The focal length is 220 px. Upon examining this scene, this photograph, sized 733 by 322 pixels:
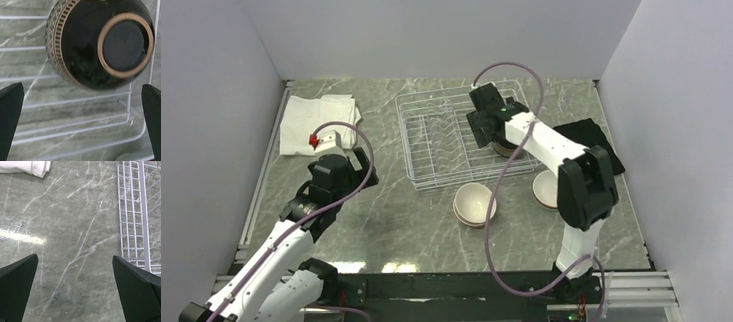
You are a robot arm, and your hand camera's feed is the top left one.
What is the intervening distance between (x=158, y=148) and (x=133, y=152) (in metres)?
0.23

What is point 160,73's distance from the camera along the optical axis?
302 millimetres

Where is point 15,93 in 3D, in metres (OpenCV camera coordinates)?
(-0.041, 0.008, 0.138)

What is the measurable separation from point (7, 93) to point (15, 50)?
4.54 inches

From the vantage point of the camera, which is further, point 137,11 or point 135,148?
point 135,148

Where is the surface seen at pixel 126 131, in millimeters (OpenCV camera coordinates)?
(67, 73, 316)

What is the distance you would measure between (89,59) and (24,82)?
0.10 meters

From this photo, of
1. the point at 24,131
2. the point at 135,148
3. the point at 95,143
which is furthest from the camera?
the point at 135,148

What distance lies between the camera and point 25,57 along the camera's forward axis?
23.6 cm

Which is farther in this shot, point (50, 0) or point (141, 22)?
point (50, 0)

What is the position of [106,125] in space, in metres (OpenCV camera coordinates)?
(0.036, 0.061, 0.300)

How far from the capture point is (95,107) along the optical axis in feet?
0.94

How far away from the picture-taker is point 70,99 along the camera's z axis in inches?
10.65

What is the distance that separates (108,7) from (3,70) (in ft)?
0.44

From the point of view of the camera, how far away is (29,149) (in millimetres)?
276

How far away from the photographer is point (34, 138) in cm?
27.0

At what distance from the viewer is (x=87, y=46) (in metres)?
0.17

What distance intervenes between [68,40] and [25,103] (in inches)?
4.42

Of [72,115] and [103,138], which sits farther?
[103,138]

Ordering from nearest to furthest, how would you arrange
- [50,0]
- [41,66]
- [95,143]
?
[50,0] → [41,66] → [95,143]

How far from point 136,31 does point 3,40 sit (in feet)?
0.45

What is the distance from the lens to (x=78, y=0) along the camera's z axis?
0.18 metres

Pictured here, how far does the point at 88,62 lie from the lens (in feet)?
0.58
